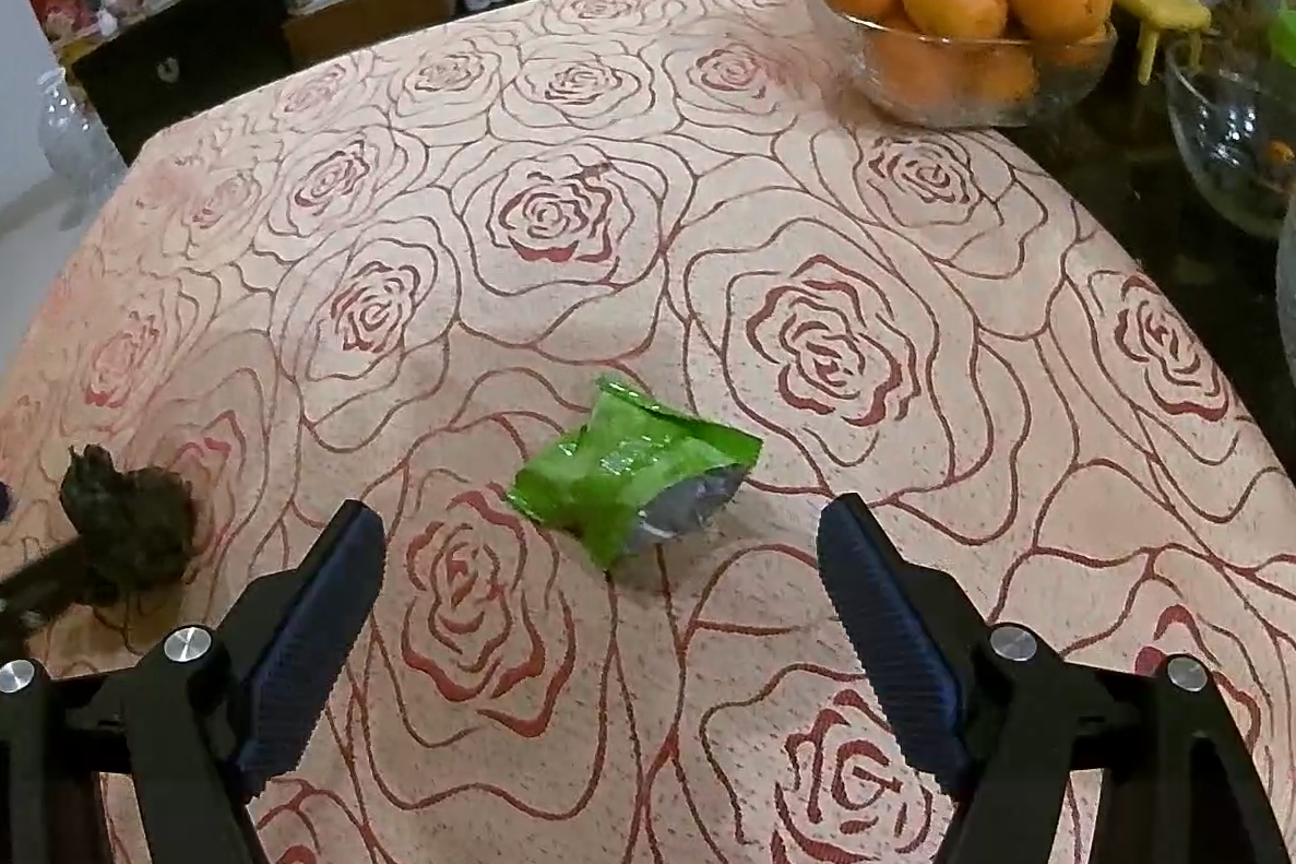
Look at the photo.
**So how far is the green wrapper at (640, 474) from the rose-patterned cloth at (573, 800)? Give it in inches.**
about 3.6 inches

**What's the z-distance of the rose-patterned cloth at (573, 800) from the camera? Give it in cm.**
about 14.4 centimetres

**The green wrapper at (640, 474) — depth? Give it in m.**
about 0.183 metres

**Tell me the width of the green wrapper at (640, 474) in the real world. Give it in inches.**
about 1.9 inches

